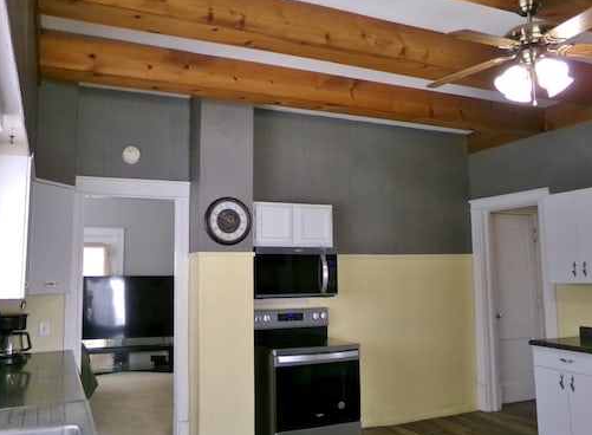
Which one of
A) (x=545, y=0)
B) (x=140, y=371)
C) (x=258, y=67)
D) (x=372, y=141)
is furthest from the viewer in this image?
(x=140, y=371)

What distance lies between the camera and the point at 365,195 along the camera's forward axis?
5092mm

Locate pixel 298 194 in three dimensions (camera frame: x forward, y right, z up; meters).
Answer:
(4.76, 0.02, 0.21)

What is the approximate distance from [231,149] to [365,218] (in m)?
1.62

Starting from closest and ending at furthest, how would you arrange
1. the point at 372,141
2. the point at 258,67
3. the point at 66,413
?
the point at 66,413
the point at 258,67
the point at 372,141

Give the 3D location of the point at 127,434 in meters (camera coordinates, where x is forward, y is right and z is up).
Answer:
(4.64, -1.53, -1.96)

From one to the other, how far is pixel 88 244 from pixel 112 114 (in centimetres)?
419

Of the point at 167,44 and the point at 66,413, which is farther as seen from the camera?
the point at 167,44

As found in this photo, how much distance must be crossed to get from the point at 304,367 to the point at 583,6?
294 cm

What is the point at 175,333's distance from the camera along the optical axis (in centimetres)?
418

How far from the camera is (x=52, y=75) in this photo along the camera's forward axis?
10.7ft

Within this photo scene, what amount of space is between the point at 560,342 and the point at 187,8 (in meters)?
3.62

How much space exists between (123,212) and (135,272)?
0.96 m

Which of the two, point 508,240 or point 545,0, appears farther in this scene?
point 508,240

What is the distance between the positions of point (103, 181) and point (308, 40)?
81.6 inches

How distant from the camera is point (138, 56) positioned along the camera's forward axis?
3.32m

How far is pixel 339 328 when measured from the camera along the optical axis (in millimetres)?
4754

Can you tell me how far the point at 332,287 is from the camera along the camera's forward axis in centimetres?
441

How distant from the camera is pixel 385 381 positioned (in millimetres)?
4929

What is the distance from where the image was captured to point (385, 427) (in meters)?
4.82

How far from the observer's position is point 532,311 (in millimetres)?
5784

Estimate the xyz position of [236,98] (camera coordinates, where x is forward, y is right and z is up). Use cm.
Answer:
(376, -43, 87)

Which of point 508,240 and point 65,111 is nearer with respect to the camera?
point 65,111
